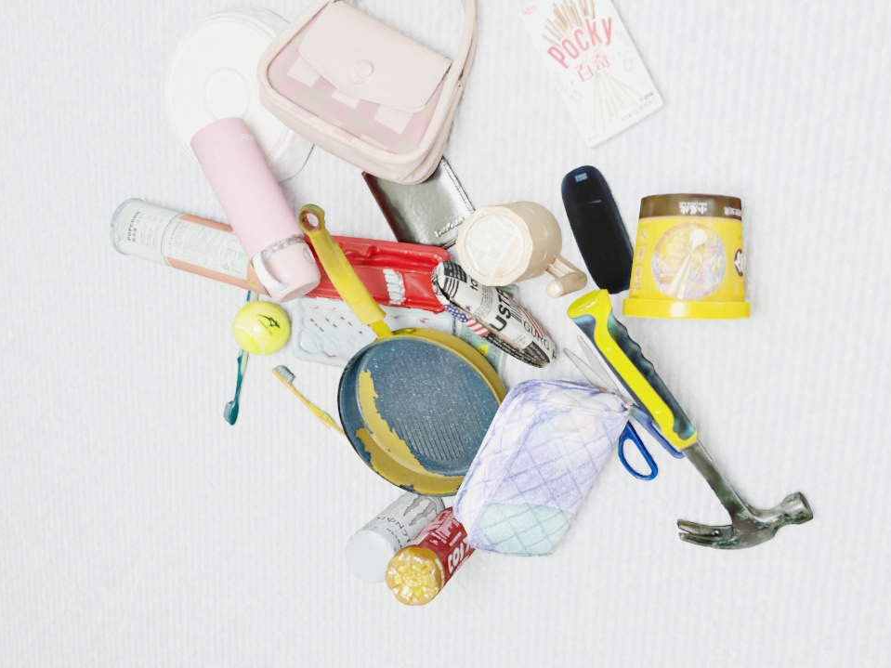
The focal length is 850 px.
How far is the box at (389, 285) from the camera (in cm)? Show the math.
Opposite edges: (289, 315), (451, 316)
Actual size across the view ≈ 18.1 cm
Apparent size = √((451 − 289)² + (316 − 315)²) = 162 px
Distance from the camera = focal length × actual size ÷ apparent size = 850 × 18.1 ÷ 162 = 95.0 cm
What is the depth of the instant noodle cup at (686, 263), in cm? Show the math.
Opposite edges: (623, 303), (749, 303)
Actual size across the view ≈ 12.0 cm
Apparent size = 749 − 623 = 126 px
Distance from the camera = focal length × actual size ÷ apparent size = 850 × 12.0 ÷ 126 = 81.0 cm
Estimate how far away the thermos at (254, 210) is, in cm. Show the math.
Opposite edges: (212, 122), (301, 296)
Actual size across the view ≈ 20.8 cm
Apparent size = √((301 − 212)² + (296 − 122)²) = 195 px
Distance from the camera = focal length × actual size ÷ apparent size = 850 × 20.8 ÷ 195 = 90.7 cm
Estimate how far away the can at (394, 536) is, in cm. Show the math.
Opposite edges: (429, 496), (359, 578)
Actual size across the view ≈ 11.9 cm
Apparent size = √((429 − 359)² + (578 − 496)²) = 108 px
Distance from the camera = focal length × actual size ÷ apparent size = 850 × 11.9 ÷ 108 = 93.7 cm
